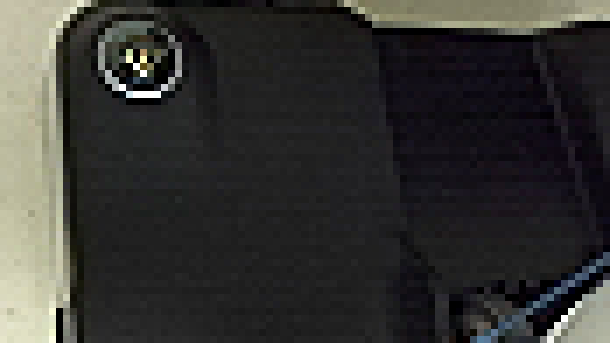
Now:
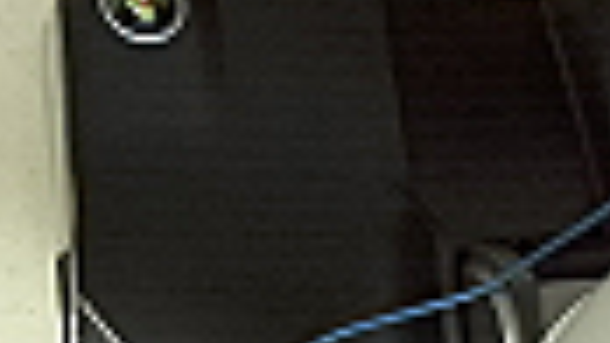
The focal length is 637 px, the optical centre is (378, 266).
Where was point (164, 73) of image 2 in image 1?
[161, 128]
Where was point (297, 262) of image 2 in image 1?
[294, 314]
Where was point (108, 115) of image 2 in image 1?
[106, 171]
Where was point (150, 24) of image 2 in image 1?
[148, 80]
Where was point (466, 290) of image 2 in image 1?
[465, 339]
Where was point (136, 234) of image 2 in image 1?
[134, 289]
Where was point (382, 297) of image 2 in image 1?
out of view
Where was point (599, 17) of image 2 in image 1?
[591, 62]
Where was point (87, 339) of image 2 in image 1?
out of view
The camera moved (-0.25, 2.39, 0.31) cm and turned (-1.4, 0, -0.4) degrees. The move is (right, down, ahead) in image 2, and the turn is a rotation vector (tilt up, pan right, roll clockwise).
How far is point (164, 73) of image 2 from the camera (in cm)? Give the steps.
Match in image 1: (161, 128)
Lens distortion: small
Without the rotation = (161, 128) rotated by (1.4, 0, 0.4) degrees = (161, 110)
Parallax in y = 110 - 73 = 37 px
Pixels from centre = 110 - 266 = -156 px
Depth = (focal length * move down - pixels from centre * move ahead) / parallax = (637 * 2.39 - (-156) * 0.31) / 37 = (1522.43 - (-48.36)) / 37 = 1570.79 / 37 = 42.5 cm
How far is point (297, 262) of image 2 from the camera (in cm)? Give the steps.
Match in image 1: (294, 314)
Lens distortion: small
Without the rotation = (294, 314) rotated by (1.4, 0, 0.4) degrees = (294, 298)
Parallax in y = 298 - 262 = 36 px
Pixels from centre = 298 - 266 = 32 px
Depth = (focal length * move down - pixels from centre * move ahead) / parallax = (637 * 2.39 - 32 * 0.31) / 36 = (1522.43 - 9.92) / 36 = 1512.51 / 36 = 42.0 cm
